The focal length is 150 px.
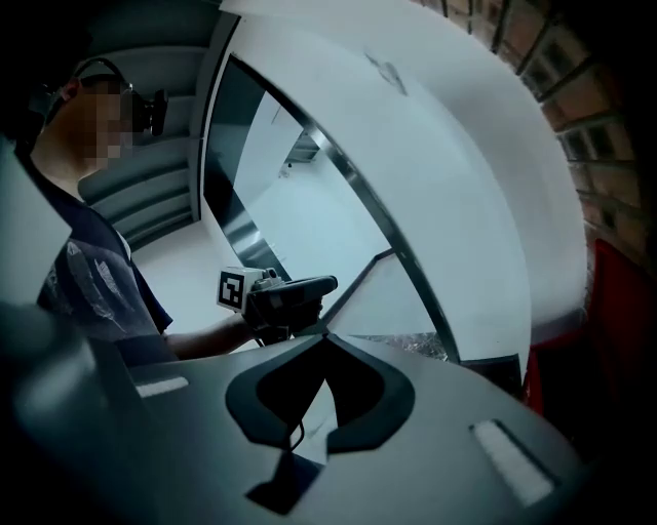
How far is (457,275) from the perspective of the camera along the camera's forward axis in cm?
46.1

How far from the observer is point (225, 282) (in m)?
0.217

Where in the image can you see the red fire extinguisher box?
(608, 339)

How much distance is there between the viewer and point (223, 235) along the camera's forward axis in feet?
5.786

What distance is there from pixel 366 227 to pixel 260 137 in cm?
304.2

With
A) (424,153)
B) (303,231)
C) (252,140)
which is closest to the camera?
(424,153)

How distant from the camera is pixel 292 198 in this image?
3135 millimetres

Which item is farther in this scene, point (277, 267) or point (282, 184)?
point (282, 184)

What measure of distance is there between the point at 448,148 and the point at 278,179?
3.438 meters

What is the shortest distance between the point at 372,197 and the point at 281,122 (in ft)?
6.627

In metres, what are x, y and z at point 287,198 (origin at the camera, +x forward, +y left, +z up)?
(3.064, 0.816, 1.272)

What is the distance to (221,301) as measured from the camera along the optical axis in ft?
0.709

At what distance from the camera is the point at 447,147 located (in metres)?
0.314

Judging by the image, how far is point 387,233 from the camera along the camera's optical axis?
559 millimetres

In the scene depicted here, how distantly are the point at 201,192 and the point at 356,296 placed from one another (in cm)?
304.4

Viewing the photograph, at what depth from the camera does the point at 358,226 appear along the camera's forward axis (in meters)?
4.022

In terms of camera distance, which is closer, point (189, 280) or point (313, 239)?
point (189, 280)

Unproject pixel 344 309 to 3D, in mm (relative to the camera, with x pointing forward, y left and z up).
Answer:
(2649, -303, -878)
